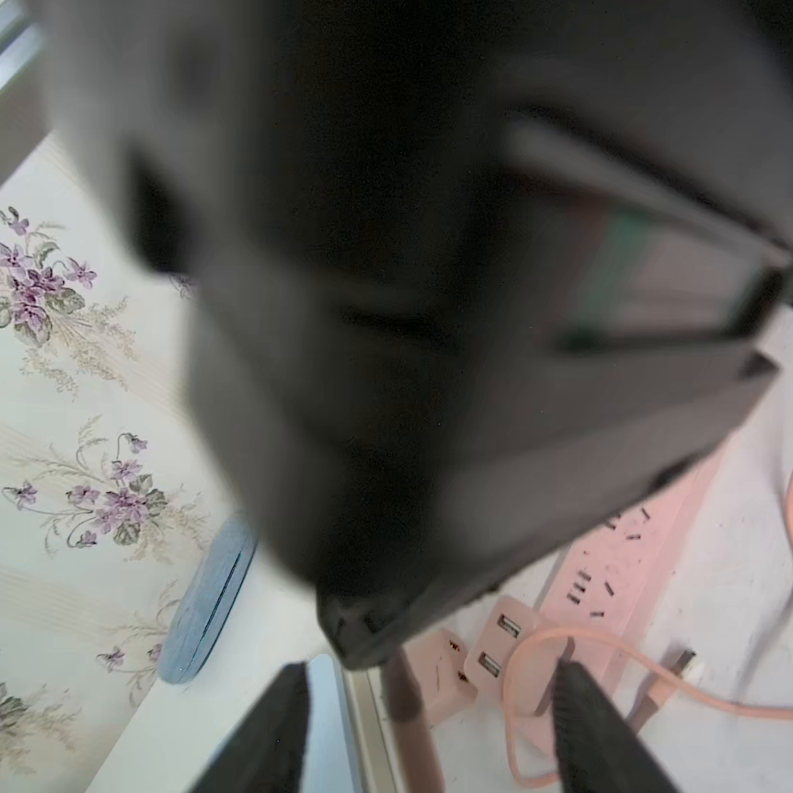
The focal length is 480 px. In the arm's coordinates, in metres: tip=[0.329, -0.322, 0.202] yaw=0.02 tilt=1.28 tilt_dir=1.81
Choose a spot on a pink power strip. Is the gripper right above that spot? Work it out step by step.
Pink power strip: at (605, 587)
Going straight down, the gripper lands at: (698, 789)
Gap right in the image ~ -0.010 m
Gap up in the image ~ 0.078 m
Image right, in the arm's axes = (cos(yaw), sin(yaw)) = (cos(0.02), sin(0.02)) = (1.000, 0.020)
Image up, in the arm's axes = (-sin(yaw), cos(yaw)) = (-0.020, 1.000)
Move = gap right * image right + gap up * image up = -0.010 * (1.000, 0.020) + 0.078 * (-0.020, 1.000) = (-0.012, 0.078) m
Target = tip + move = (0.329, -0.322) + (-0.012, 0.078) = (0.317, -0.244) m
Distance to move = sqrt((-0.012)**2 + 0.078**2) = 0.079 m
Lined up (within 0.02 m)? 0.079 >= 0.02, so no
